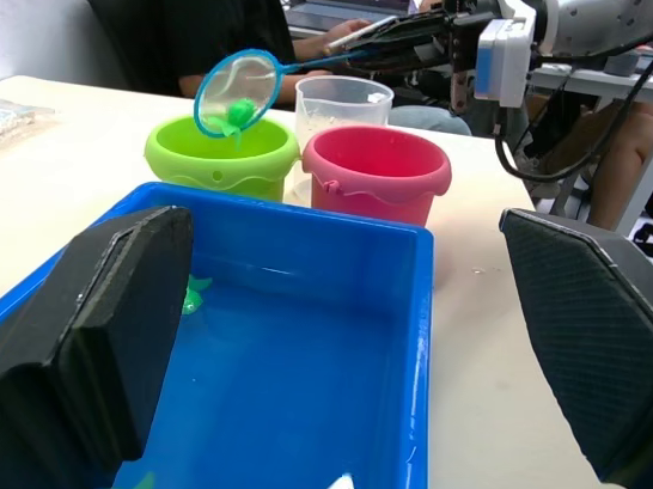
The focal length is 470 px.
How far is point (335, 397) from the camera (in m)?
0.258
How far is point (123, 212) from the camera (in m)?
0.288
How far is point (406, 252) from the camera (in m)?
0.293
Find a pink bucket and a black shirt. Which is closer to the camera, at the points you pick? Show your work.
Pink bucket: pixel (379, 190), depth ≈ 33.1 cm
Black shirt: pixel (218, 8), depth ≈ 89.4 cm
Comparison: 33.1 < 89.4
Closer to the camera: pink bucket
